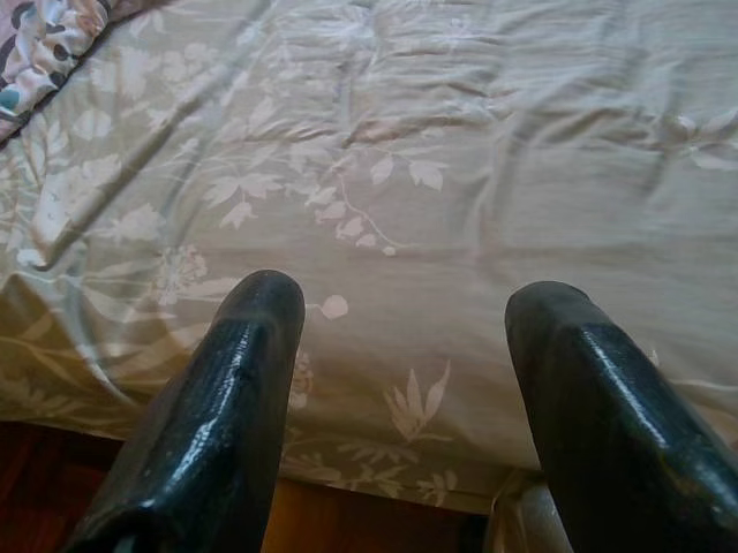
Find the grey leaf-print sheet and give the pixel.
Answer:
(438, 172)

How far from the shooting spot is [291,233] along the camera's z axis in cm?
39.7

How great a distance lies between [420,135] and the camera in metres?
0.434

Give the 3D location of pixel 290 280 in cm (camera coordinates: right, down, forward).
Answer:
(-1.8, 0.1, 10.1)

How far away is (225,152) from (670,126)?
409mm

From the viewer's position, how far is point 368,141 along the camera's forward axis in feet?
1.443

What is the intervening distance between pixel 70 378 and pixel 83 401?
0.118 feet

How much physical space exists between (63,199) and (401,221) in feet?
1.088

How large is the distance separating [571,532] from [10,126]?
0.637 metres

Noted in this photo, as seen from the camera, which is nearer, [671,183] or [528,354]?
[528,354]

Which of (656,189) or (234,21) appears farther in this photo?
(234,21)

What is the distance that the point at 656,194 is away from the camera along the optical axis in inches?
14.42

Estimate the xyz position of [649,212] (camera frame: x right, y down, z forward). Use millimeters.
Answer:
(218, -51, 359)

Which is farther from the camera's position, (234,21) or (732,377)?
(234,21)

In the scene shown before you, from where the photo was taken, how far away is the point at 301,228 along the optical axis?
399mm

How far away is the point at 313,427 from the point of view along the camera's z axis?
1.200 ft

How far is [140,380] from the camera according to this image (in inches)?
14.95

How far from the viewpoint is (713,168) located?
37.0cm
